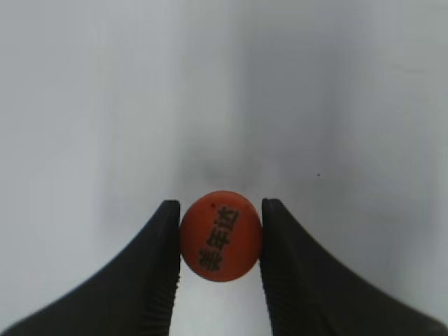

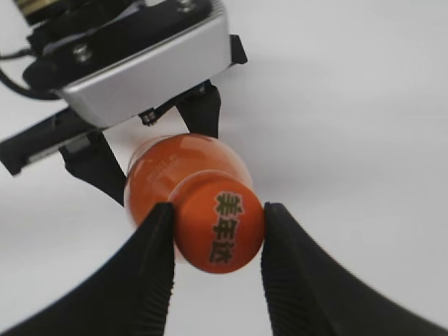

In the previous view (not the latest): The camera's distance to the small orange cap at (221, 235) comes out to 0.11m.
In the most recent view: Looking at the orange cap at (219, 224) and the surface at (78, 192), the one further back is the surface at (78, 192).
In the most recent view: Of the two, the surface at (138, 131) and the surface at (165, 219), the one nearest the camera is the surface at (165, 219).
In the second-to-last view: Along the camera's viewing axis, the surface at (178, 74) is 0.15m out.
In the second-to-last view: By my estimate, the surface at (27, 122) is 0.16m from the camera.
